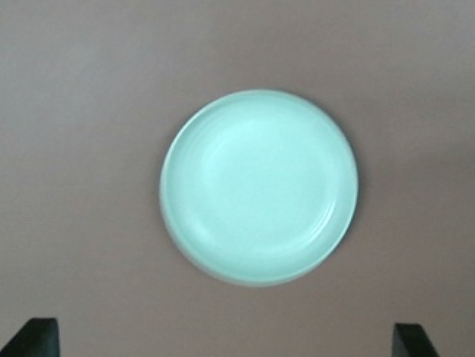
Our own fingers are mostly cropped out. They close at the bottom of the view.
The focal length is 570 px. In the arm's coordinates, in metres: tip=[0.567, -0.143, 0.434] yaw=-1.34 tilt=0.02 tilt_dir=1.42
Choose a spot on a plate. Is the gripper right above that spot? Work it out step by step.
Plate: at (260, 175)
Going straight down, the gripper lands at: (259, 162)
Error right in the picture ~ 0.001 m
Error up in the picture ~ -0.015 m
Picture right, in the arm's axes = (cos(yaw), sin(yaw)) = (cos(-1.34), sin(-1.34)) = (0.229, -0.973)
Picture up, in the arm's axes = (-sin(yaw), cos(yaw)) = (0.973, 0.229)
Move = error right * picture right + error up * picture up = 0.001 * (0.229, -0.973) + (-0.015) * (0.973, 0.229) = (-0.014, -0.004) m
Target = tip + move = (0.567, -0.143) + (-0.014, -0.004) = (0.553, -0.147) m
Length of the move = sqrt((-0.014)**2 + (-0.004)**2) = 0.015 m
Lined up (within 0.02 m)? 0.015 < 0.02, so yes
